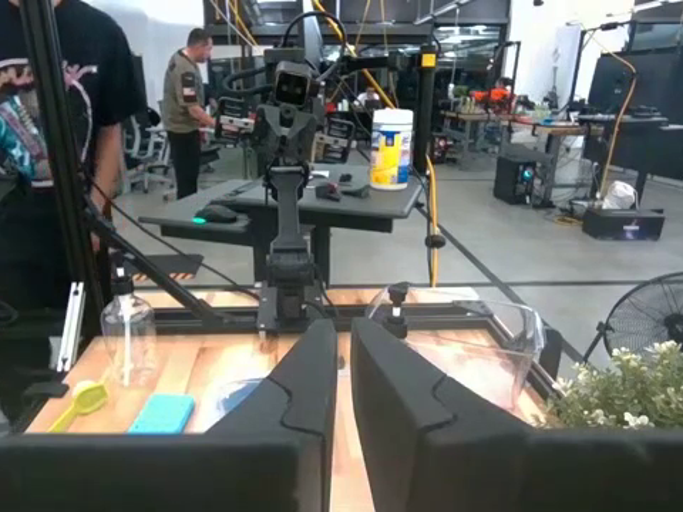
How far does the person @ (6, 115) lie from the point of view of this shot? Tell me briefly.
The person @ (6, 115) appears at a camera distance of 0.76 m.
Tell me the distance from the viewpoint to pixel (253, 194). Tell me briefly.
From the lens, pixel (253, 194) is about 1.34 m away.
For this image, determine the depth of pixel (551, 273). Use a full sentence.
The distance from the camera to pixel (551, 273) comes out to 3.36 m.
Identify whichever of pixel (626, 40) and pixel (665, 73) lies farther from the camera. Use a full sentence.
Of pixel (626, 40) and pixel (665, 73), the one sitting further away is pixel (626, 40).
At what distance from the camera does pixel (253, 201) appear? Tell me briefly.
The picture puts pixel (253, 201) at a depth of 1.26 m.
Tell which is farther away: pixel (326, 225) or pixel (592, 299). Use a full sentence.
When pixel (326, 225) and pixel (592, 299) are compared by camera distance, the farther is pixel (592, 299).
distance pixel (551, 273) and the person @ (6, 115)
Use a full sentence.
A straight line from pixel (551, 273) to the person @ (6, 115) would be 3.34 m long.
